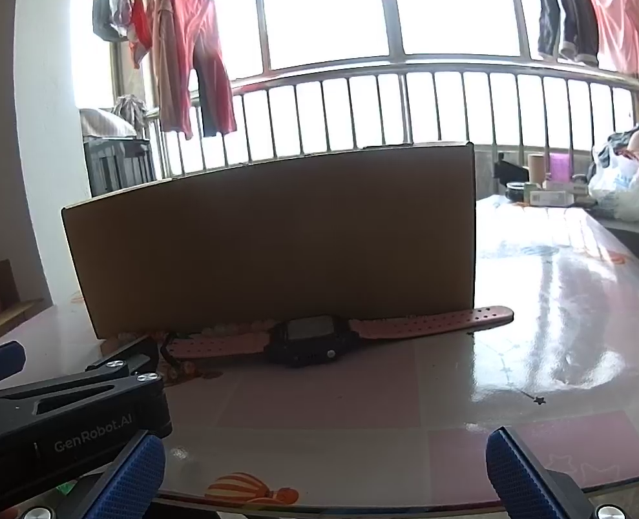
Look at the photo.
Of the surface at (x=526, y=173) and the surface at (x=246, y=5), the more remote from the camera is the surface at (x=246, y=5).
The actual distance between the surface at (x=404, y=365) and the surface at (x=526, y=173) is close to 4.6 ft.
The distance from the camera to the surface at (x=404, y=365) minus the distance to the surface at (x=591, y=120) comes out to -5.1 ft.
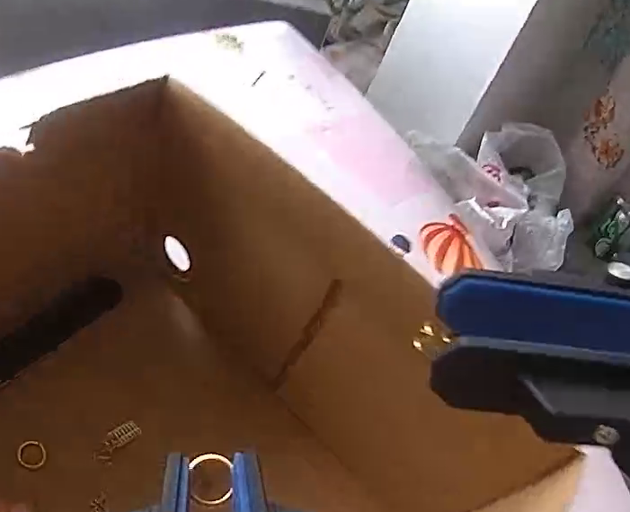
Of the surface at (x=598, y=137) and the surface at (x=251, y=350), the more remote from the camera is the surface at (x=598, y=137).
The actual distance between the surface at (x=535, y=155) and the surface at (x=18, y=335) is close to 4.6 ft.
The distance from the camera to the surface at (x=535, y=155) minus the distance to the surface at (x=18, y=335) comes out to 3.7 ft.
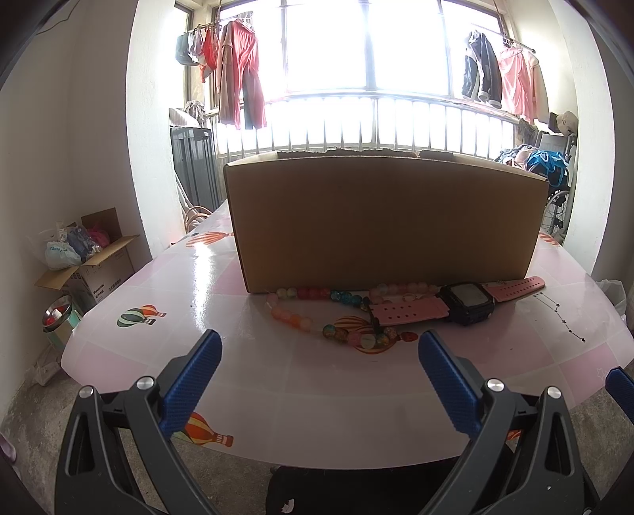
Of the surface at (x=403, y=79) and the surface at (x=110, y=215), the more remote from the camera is the surface at (x=403, y=79).
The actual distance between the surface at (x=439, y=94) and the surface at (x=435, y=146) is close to 1.8 ft.
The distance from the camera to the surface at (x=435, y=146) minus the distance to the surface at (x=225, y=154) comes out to -1.2 ft.
